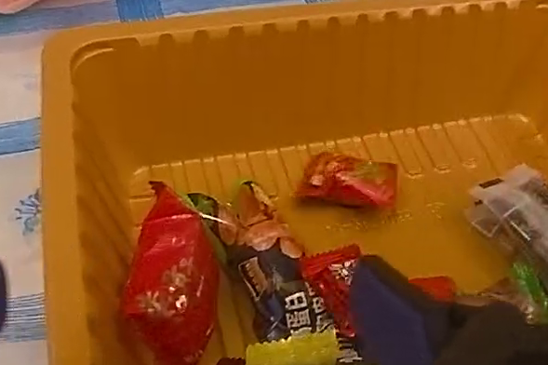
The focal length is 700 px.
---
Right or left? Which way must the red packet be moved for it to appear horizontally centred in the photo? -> Right
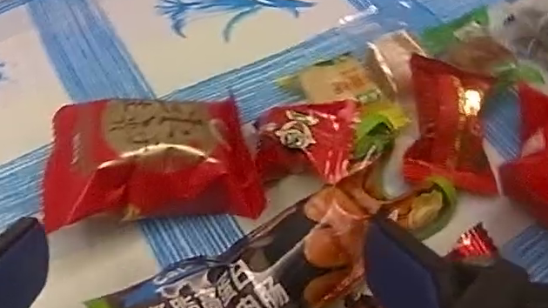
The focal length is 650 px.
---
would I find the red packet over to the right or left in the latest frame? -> Left
